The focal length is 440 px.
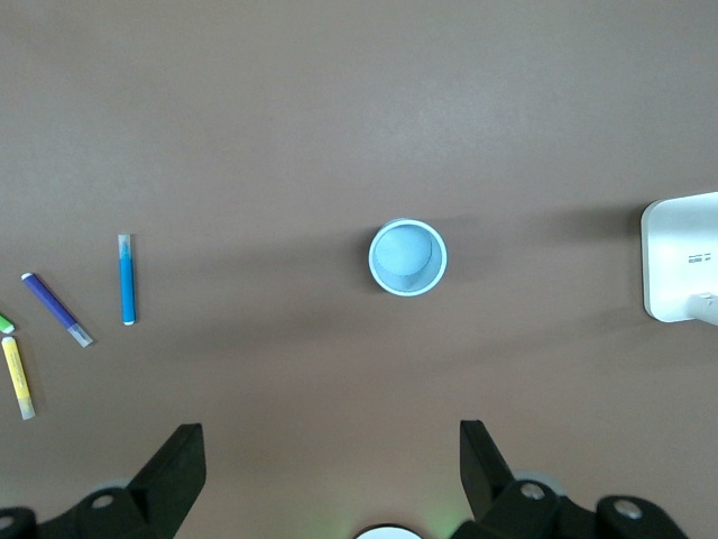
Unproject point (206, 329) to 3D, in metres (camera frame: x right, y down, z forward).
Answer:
(-0.227, 0.085, 0.635)

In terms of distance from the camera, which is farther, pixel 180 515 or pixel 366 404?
pixel 366 404

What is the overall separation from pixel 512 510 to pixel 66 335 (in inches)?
28.58

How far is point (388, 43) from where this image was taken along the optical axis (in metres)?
0.55

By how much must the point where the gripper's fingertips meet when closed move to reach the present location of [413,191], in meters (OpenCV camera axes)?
(0.080, -0.167, 0.419)

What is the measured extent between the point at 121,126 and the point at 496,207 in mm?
514

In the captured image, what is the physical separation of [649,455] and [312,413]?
1.685 feet

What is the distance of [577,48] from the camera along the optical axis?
53.8cm

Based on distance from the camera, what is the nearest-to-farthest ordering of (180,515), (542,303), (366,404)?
(180,515)
(542,303)
(366,404)

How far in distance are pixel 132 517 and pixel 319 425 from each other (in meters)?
0.59

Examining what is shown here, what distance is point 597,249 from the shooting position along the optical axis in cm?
58.9

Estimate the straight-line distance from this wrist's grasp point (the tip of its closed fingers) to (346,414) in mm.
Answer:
517

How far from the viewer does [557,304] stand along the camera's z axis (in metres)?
0.61

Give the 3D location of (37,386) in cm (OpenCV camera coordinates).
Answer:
(-50.1, 17.9, 66.5)

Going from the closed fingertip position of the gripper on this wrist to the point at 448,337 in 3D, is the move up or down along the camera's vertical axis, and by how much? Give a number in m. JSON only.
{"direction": "down", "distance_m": 0.035}

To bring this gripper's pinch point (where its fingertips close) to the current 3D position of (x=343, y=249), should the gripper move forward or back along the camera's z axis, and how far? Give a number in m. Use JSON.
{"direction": "forward", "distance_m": 0.439}

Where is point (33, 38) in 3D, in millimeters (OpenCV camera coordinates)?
(-425, -301, 558)

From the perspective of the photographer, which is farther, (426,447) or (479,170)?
(426,447)

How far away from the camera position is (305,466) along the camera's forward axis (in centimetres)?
67.7

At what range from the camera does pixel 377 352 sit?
633 mm

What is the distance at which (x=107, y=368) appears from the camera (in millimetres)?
654

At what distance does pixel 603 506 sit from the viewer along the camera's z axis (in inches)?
3.84

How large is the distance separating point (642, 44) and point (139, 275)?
2.402ft

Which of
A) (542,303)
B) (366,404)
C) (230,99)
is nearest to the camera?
(230,99)

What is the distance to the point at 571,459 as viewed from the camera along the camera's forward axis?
65.7cm

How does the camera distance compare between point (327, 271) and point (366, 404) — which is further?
point (366, 404)

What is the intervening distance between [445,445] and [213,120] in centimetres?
57.3
